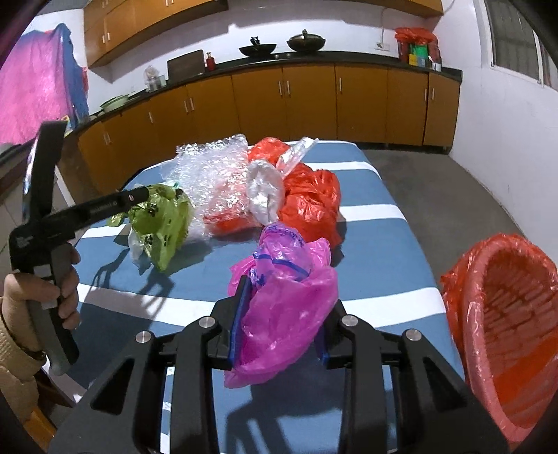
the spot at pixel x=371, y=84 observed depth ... 1.20 m
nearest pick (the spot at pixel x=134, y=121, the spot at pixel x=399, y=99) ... the spot at pixel x=399, y=99
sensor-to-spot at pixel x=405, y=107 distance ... 1.26 m
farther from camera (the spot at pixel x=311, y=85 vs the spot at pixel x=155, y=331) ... the spot at pixel x=311, y=85
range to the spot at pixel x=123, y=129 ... 1.44 m
